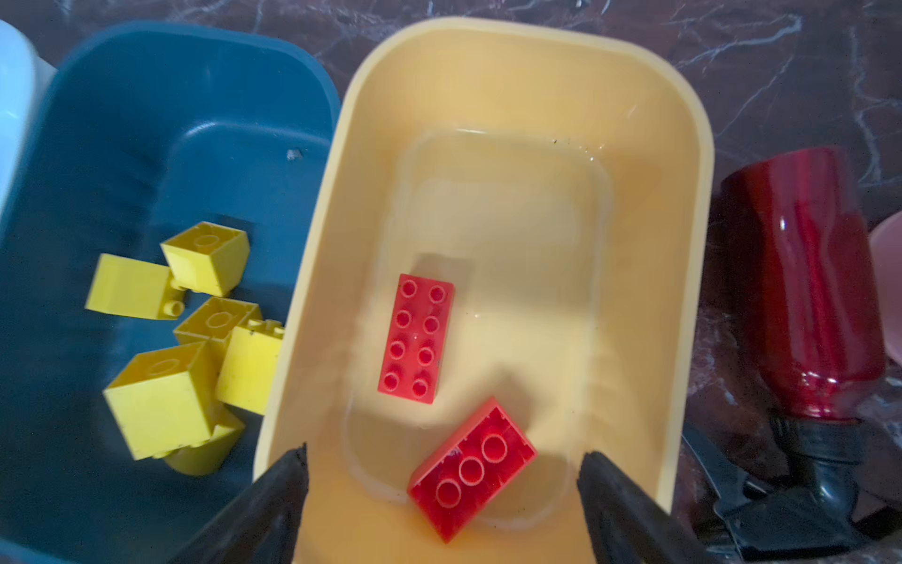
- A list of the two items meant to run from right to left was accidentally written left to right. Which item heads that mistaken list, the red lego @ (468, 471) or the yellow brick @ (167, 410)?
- The yellow brick.
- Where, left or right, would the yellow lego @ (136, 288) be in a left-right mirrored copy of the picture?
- Right.
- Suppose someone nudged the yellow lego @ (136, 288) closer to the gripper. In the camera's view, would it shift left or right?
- Right.
